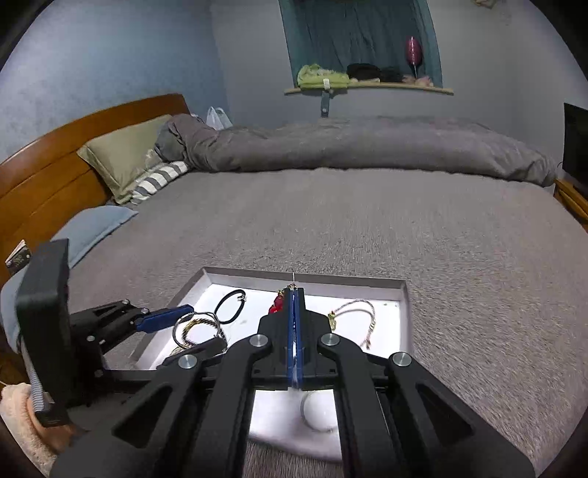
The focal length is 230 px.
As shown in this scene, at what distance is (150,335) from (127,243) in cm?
41.3

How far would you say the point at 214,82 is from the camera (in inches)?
67.83

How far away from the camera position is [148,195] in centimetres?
82.1

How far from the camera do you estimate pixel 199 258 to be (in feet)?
1.319

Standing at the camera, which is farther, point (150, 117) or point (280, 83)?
point (280, 83)

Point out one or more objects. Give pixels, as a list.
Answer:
- thin chain (364, 316)
- red beads (276, 305)
- bangle (184, 331)

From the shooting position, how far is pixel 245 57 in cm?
165.8

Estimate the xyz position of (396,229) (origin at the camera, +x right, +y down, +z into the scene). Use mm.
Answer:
(187, -21, 371)

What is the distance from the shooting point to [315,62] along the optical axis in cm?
184.7

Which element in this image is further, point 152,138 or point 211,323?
point 152,138

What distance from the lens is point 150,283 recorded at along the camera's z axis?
1.189 feet

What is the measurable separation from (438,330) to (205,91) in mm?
2274

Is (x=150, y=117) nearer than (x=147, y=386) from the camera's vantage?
No

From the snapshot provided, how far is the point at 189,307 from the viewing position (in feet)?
0.637

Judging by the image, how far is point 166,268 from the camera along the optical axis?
1.293 feet

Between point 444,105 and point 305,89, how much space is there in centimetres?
130.0

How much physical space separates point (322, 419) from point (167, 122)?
4.396 ft

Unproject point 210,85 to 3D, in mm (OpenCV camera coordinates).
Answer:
(-771, -1484, 1682)
